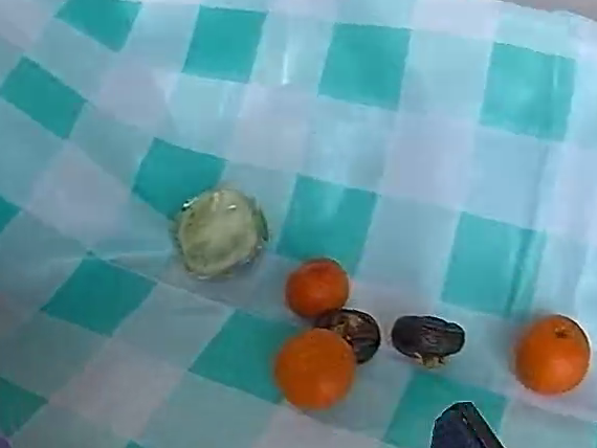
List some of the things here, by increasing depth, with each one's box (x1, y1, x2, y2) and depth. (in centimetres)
- orange fruit: [514, 315, 591, 395]; 30.6 cm
- orange fruit: [273, 329, 357, 410]; 31.4 cm
- dark brown mushroom: [391, 315, 465, 367]; 33.1 cm
- dark brown mushroom: [313, 308, 381, 364]; 34.8 cm
- orange fruit: [285, 259, 350, 319]; 36.8 cm

